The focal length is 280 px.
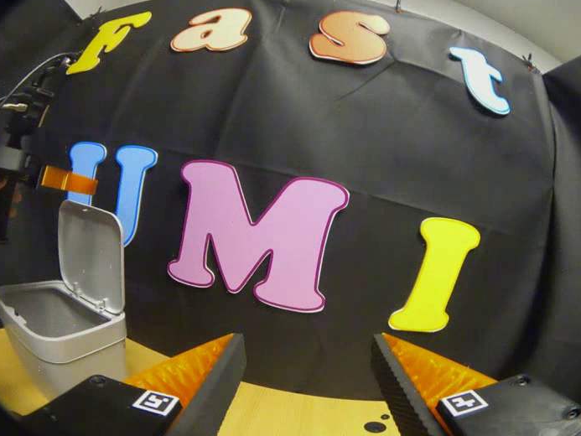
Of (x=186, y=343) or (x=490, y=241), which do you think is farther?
(x=186, y=343)

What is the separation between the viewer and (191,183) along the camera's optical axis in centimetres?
54.0

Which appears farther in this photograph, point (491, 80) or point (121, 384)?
point (491, 80)

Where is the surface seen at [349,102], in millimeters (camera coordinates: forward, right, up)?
(532, 127, 290)

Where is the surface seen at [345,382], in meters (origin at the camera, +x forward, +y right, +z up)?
(0.545, 0.134, -0.471)

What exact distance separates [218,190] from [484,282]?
66.7cm

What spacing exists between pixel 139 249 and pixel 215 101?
16.78 inches

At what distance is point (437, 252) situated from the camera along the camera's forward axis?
0.518 m

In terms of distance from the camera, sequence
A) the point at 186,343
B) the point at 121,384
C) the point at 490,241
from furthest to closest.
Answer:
1. the point at 186,343
2. the point at 490,241
3. the point at 121,384

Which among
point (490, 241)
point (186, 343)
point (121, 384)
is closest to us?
point (121, 384)

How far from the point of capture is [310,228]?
52.8cm

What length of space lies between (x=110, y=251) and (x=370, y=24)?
34.42 inches

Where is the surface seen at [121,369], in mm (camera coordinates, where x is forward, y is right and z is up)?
(335, -309, -305)

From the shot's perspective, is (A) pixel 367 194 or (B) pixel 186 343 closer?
(A) pixel 367 194

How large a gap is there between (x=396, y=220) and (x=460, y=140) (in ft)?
0.933

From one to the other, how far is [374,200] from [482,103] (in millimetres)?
458

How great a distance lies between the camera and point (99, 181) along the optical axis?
553 mm

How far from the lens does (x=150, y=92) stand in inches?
21.78

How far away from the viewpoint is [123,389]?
0.062 meters

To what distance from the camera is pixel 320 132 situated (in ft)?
1.743

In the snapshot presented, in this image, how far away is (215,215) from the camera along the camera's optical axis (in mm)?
538

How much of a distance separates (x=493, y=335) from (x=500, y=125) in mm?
657

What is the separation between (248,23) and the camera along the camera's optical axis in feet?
1.851
